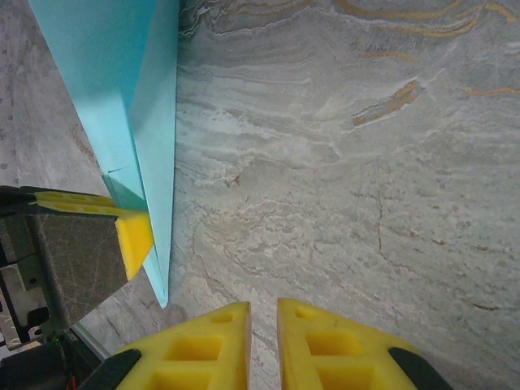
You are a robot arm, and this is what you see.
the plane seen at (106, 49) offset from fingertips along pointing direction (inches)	3.9
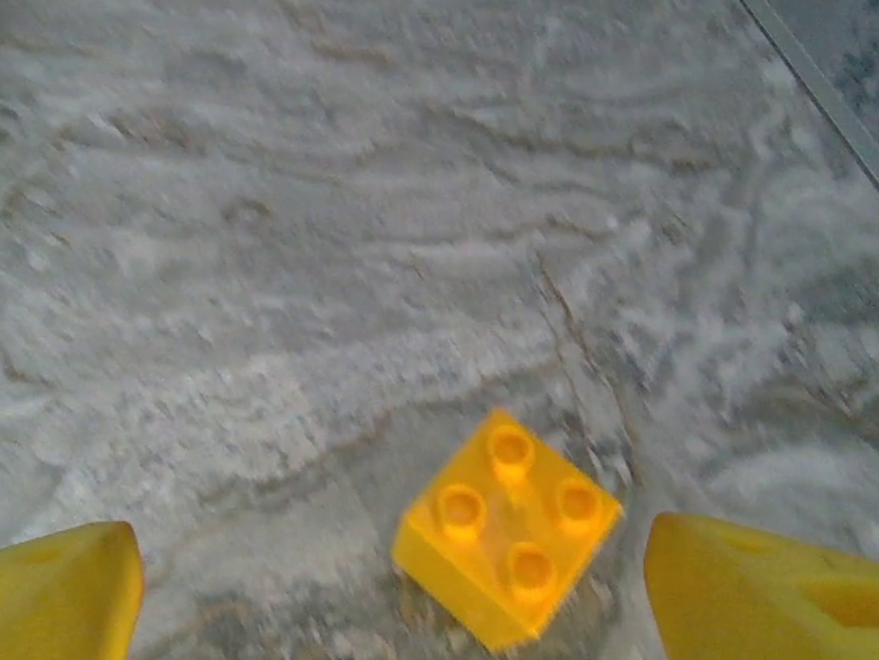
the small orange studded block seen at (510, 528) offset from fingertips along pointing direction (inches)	0.8
